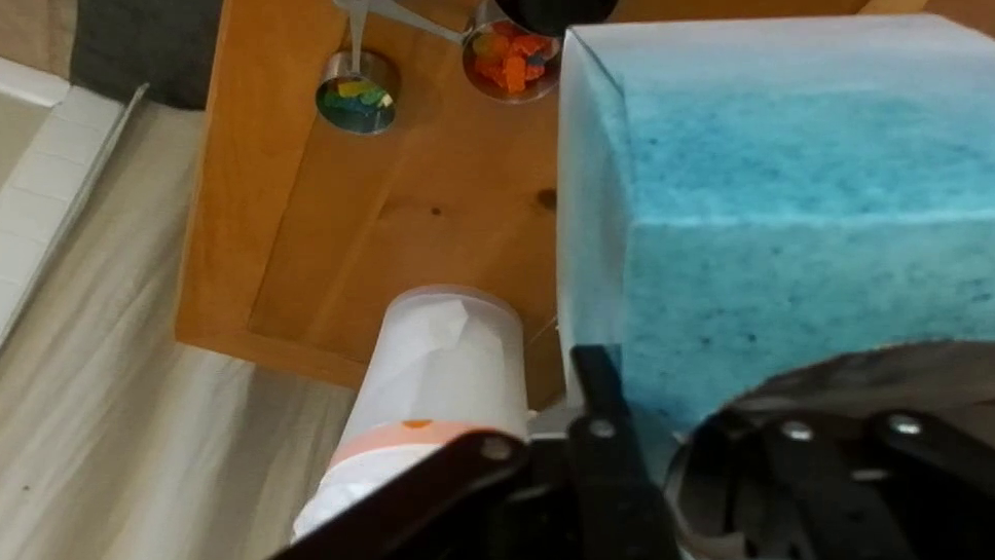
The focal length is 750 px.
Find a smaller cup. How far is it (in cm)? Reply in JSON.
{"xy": [358, 91], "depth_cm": 57.0}
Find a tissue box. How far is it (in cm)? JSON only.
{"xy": [956, 218], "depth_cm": 12.4}
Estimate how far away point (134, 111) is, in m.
1.66
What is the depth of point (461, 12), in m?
0.53
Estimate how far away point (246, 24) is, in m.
0.56
